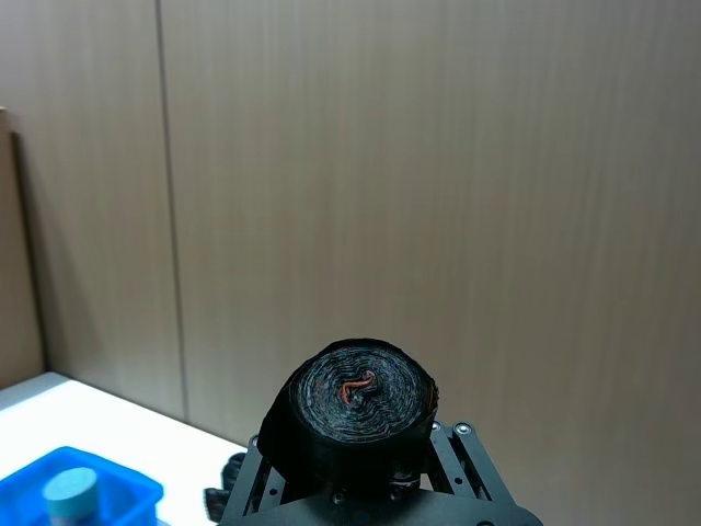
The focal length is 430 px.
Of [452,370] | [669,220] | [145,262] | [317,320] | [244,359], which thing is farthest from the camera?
[145,262]

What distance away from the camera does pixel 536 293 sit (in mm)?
427

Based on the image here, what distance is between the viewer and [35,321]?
2.798 ft

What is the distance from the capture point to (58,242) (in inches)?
31.19

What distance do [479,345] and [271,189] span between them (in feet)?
1.042

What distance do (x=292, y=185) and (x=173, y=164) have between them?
0.687ft

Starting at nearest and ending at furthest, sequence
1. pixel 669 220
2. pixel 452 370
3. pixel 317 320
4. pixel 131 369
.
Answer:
pixel 669 220 < pixel 452 370 < pixel 317 320 < pixel 131 369

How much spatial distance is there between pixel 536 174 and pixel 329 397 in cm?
35.9

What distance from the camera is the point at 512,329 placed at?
17.51 inches

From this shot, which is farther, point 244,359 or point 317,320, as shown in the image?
point 244,359

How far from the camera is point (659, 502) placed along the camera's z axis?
1.338 ft

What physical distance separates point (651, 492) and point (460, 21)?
48.8 cm

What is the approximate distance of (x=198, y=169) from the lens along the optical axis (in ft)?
1.991

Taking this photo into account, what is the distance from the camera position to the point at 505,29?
397mm

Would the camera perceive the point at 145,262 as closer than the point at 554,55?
No

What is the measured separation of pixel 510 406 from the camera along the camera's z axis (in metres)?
0.459

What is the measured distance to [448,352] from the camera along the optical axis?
0.482 meters

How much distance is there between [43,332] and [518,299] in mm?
914

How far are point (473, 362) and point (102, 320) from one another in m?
0.659

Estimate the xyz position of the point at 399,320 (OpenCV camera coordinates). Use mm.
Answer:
(59, 66, 504)

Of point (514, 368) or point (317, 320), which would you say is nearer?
point (514, 368)

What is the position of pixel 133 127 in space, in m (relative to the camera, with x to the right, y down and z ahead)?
(-0.326, -0.206, 0.648)

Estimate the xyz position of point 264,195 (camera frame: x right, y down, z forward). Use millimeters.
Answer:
(-110, -89, 564)
